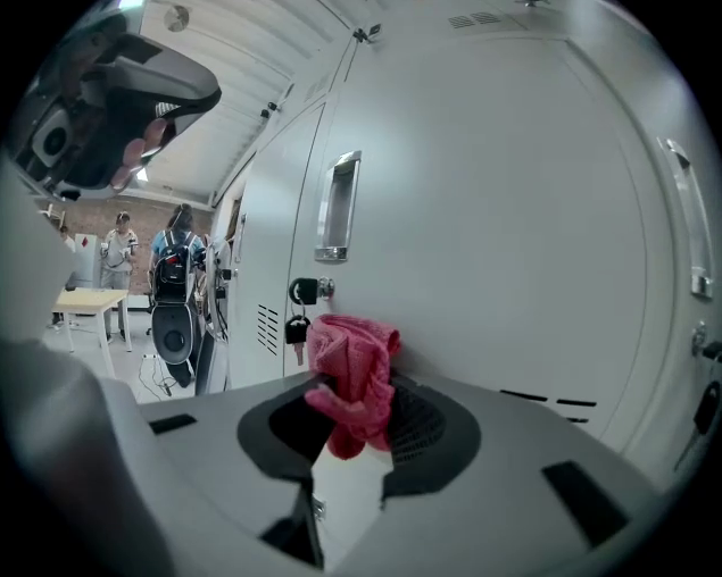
Q: The locker door seen at (497, 226) — depth? (in mm)
A: 75 millimeters
Q: How far is the cloth seen at (355, 378) from where the picture was taken? (in mm)
A: 87 millimeters
Q: Between the locker door seen at (497, 226) and the cloth seen at (355, 378), how far is it? (in mm)
A: 113 millimeters
Q: dist the surface at (441, 318) to the surface at (367, 341)? (in mm)
A: 44 millimeters
